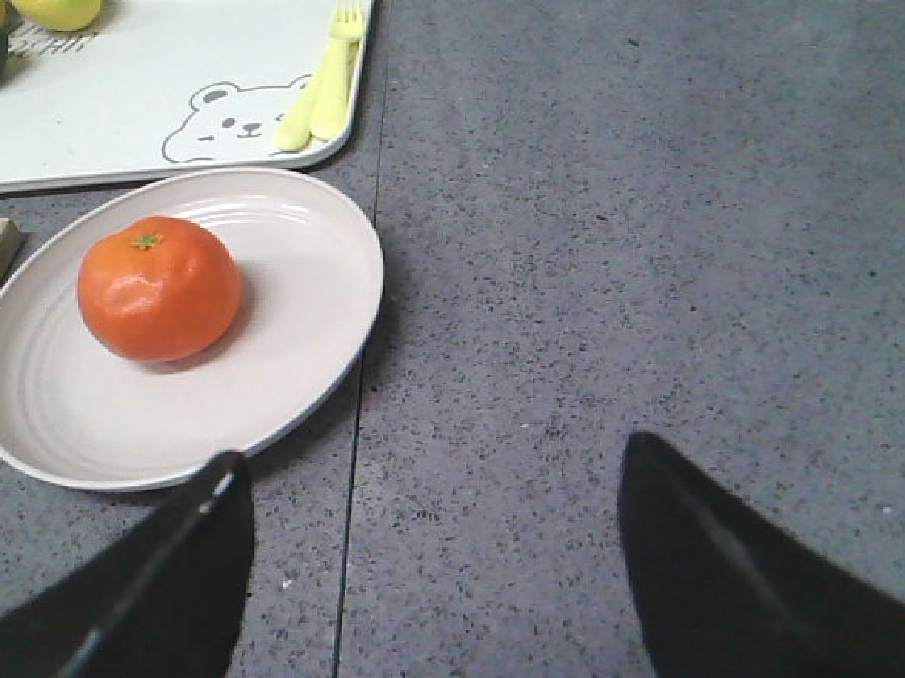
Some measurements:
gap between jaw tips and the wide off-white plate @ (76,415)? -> 29 centimetres
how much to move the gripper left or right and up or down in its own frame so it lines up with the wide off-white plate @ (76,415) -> left 17 centimetres; down 11 centimetres
